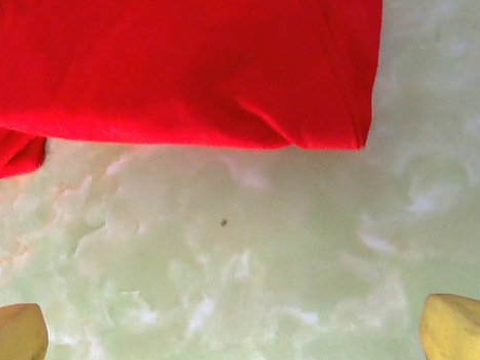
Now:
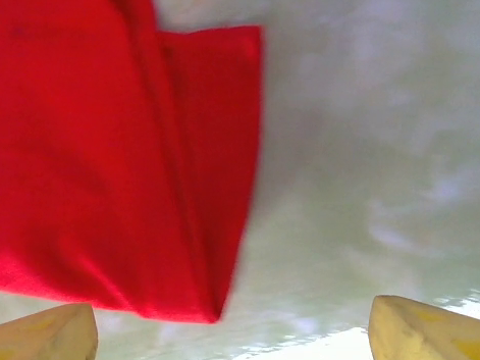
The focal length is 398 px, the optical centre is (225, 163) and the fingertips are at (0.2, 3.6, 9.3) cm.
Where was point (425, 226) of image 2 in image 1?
[405, 234]
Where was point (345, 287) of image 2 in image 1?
[340, 285]
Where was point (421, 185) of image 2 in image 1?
[402, 201]
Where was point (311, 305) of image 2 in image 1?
[314, 301]
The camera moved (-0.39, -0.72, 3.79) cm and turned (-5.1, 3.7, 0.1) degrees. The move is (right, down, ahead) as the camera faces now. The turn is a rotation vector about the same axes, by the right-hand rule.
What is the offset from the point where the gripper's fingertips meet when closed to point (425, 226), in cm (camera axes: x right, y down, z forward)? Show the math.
Same point in image 1: (405, 234)
Lens distortion: small
Corrected for the turn = (405, 234) rotated by (5.1, -3.7, -0.1) degrees = (373, 196)
Parallax in x = 373 − 425 = -52 px
Pixels from centre = 373 − 225 = 148 px
Depth = (focal length × move right − pixels from centre × move ahead) ÷ parallax = (398 × (-0.39) − 148 × 3.79) ÷ (-52) = (-155.22 − 560.92) ÷ (-52) = -716.14 ÷ (-52) = 13.8 cm
Right of the camera = (x − centre x) × depth ÷ focal length = (425 − 225) × 13.8 ÷ 398 = 6.9 cm
Down from the camera = (y − centre y) × depth ÷ focal length = (226 − 163) × 13.8 ÷ 398 = 2.2 cm
From the fingertips = (right, down, depth) − fingertips = (6.9, 2.2, 13.8) − (0.2, 3.6, 9.3) = (6.7, -1.4, 4.5) cm
Would the fingertips close on that exact spot? no
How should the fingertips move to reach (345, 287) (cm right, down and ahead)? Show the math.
Same point in image 1: (340, 285)
Lens distortion: small
Corrected for the turn = (340, 285) rotated by (5.1, -3.7, -0.1) degrees = (311, 245)
Parallax in y = 245 − 287 = -42 px
Pixels from centre = 245 − 163 = 82 px
Depth = (focal length × move down − pixels from centre × move ahead) ÷ parallax = (398 × (-0.72) − 82 × 3.79) ÷ (-42) = (-286.56 − 310.78) ÷ (-42) = -597.34 ÷ (-42) = 14.2 cm
Right of the camera = (x − centre x) × depth ÷ focal length = (345 − 225) × 14.2 ÷ 398 = 4.3 cm
Down from the camera = (y − centre y) × depth ÷ focal length = (287 − 163) × 14.2 ÷ 398 = 4.4 cm
From the fingertips = (right, down, depth) − fingertips = (4.3, 4.4, 14.2) − (0.2, 3.6, 9.3) = (4.1, 0.8, 4.9) cm
Would the fingertips close on that exact spot? no
